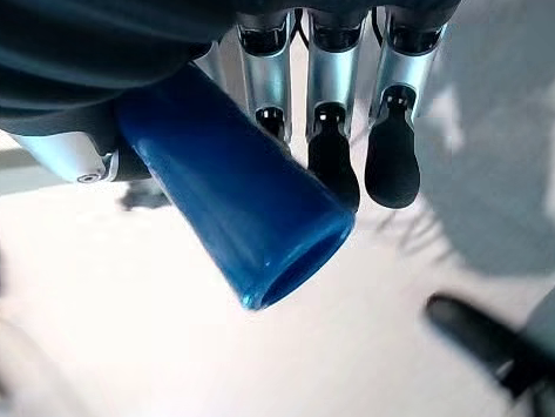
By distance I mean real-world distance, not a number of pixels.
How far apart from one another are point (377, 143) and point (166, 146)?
75 mm

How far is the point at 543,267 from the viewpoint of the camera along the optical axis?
1.667 feet

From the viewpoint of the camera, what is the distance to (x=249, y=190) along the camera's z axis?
3.00 inches

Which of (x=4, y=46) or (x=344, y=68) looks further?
(x=344, y=68)

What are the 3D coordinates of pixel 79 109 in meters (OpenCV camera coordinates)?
(-0.041, -0.020, 0.078)

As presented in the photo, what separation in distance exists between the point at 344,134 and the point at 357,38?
3.2 cm

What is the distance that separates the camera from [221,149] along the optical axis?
0.080 metres

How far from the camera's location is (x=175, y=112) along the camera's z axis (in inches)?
3.31

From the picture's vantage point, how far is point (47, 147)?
0.276 feet

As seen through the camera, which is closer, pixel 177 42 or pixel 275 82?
pixel 177 42

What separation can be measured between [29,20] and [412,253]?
0.610m

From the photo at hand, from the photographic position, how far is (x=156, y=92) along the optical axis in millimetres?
85

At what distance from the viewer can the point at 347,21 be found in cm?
10.4

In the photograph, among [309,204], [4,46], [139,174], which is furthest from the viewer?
[139,174]

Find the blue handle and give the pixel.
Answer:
(237, 206)

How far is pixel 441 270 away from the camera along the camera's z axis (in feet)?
1.884

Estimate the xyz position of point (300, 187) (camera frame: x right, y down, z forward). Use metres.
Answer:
(0.005, -0.004, 0.074)

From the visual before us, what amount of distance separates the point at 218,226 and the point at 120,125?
3.6 centimetres
